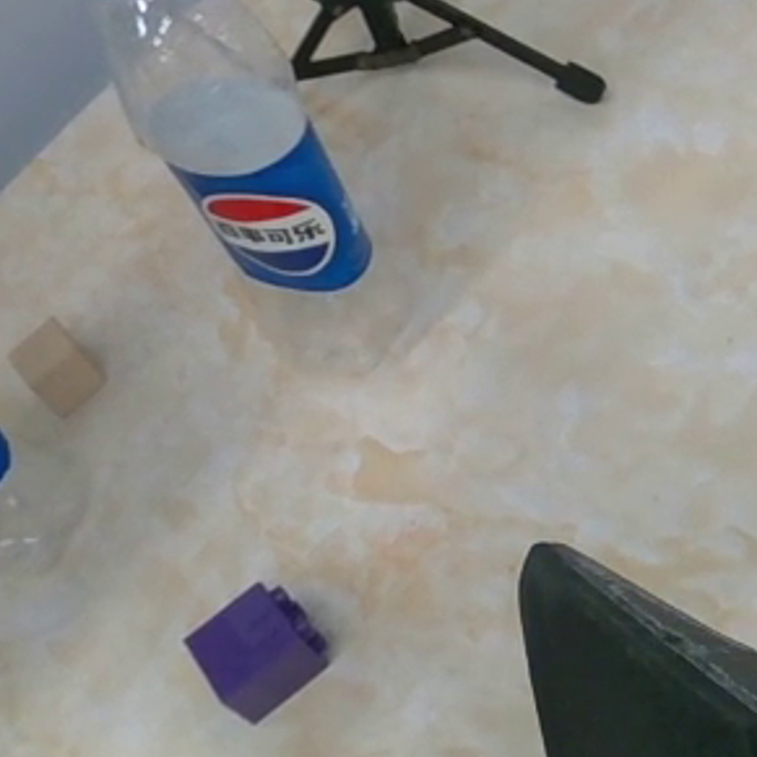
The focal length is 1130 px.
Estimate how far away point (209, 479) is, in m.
0.508
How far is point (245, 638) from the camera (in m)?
0.424
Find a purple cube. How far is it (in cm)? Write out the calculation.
Location: (261, 649)
Endpoints: (213, 686), (306, 614)
Apparent size = sqrt((306 - 213)**2 + (686 - 614)**2) = 118 px
Physical size ~ 4.4 cm
Depth = focal length * physical size / apparent size = 1130 * 4.4 / 118 = 42.1 cm
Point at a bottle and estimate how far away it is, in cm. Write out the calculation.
Location: (199, 63)
Endpoints: (170, 166), (294, 86)
Apparent size = sqrt((294 - 170)**2 + (166 - 86)**2) = 148 px
Physical size ~ 5.1 cm
Depth = focal length * physical size / apparent size = 1130 * 5.1 / 148 = 38.9 cm
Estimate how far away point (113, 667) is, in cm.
48.1
